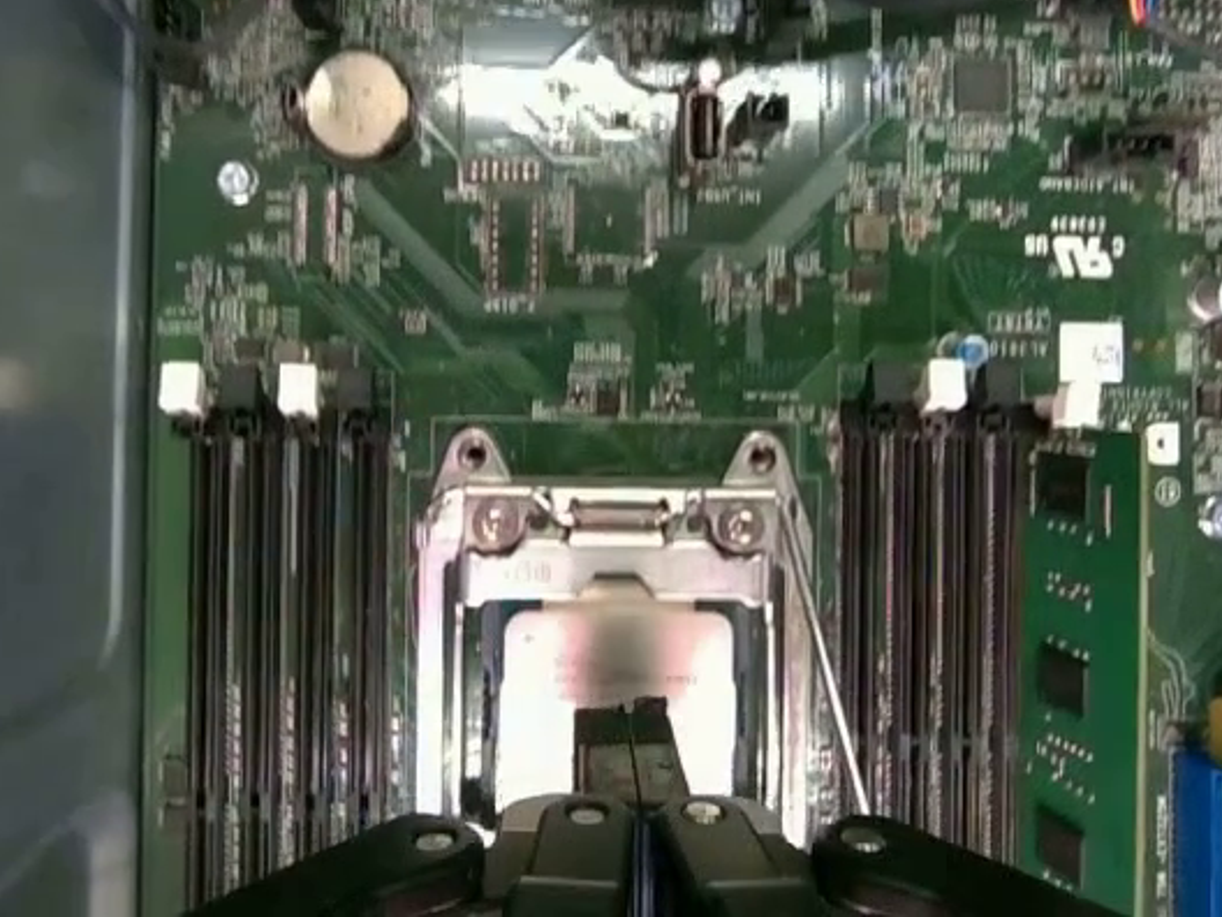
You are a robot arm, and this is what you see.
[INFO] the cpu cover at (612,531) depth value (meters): 0.171
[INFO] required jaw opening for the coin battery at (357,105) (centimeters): 2.0
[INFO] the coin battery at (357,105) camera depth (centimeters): 17.2
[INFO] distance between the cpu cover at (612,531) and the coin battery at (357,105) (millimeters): 93
